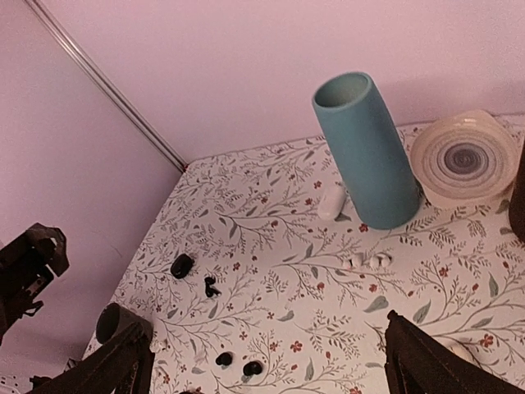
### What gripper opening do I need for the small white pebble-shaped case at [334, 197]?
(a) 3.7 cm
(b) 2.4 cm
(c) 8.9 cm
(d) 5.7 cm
a

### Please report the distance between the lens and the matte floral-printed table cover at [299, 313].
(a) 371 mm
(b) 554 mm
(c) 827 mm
a

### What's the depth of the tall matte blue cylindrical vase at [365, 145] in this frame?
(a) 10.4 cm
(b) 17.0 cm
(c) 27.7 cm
c

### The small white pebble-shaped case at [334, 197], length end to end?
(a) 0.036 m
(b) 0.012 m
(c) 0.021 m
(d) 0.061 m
d

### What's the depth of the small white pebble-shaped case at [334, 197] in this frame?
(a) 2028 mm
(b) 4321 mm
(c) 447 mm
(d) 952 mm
c

